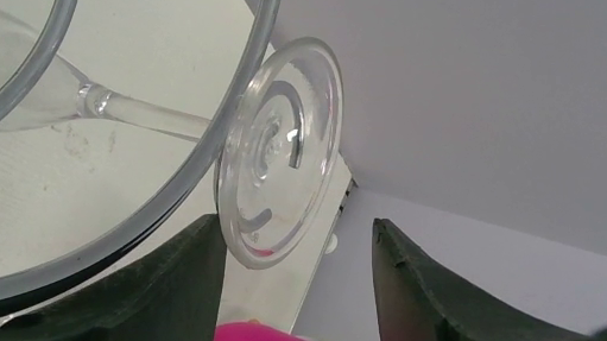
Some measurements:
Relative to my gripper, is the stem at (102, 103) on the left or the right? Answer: left
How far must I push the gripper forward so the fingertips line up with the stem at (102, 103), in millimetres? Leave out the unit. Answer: 196
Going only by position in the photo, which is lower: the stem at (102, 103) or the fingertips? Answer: the fingertips
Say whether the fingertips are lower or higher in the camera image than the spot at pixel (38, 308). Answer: higher
